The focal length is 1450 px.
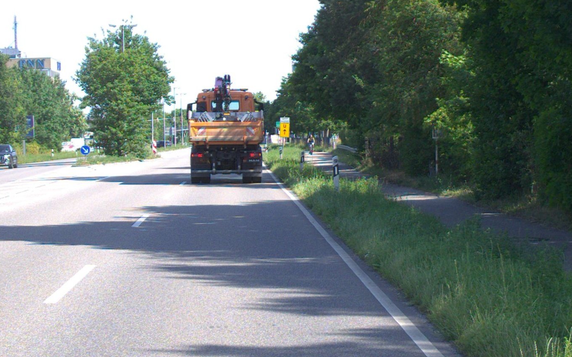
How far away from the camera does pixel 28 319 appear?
11950 mm

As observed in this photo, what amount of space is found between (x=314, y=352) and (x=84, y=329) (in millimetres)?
2139

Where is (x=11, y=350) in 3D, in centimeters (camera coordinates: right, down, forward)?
(-194, 121, 1018)

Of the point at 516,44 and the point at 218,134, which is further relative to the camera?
the point at 218,134

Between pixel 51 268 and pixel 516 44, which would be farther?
pixel 516 44

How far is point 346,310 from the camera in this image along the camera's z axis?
1281 cm

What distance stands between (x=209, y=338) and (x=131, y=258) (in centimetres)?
716

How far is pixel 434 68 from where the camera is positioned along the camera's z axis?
44.1 meters

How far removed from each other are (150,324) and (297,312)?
1461 mm

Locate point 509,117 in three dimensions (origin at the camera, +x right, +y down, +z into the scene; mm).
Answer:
(4838, -1326, 31504)

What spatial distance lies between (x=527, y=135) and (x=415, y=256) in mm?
14569

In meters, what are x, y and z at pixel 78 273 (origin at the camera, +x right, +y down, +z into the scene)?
(-2.28, 1.04, 15.88)

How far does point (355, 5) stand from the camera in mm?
52041

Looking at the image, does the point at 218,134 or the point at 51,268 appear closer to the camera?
the point at 51,268

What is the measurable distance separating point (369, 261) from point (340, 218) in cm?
817

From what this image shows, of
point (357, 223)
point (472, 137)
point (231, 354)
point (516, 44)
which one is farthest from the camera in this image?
point (472, 137)

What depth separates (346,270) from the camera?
16.5m

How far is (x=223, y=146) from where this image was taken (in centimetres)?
4934

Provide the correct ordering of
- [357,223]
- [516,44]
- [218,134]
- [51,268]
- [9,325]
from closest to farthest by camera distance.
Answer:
[9,325]
[51,268]
[357,223]
[516,44]
[218,134]

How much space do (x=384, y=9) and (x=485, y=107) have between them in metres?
15.3

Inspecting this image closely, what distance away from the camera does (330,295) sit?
45.8 ft

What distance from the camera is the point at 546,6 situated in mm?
21551

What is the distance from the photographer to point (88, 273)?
1581 cm
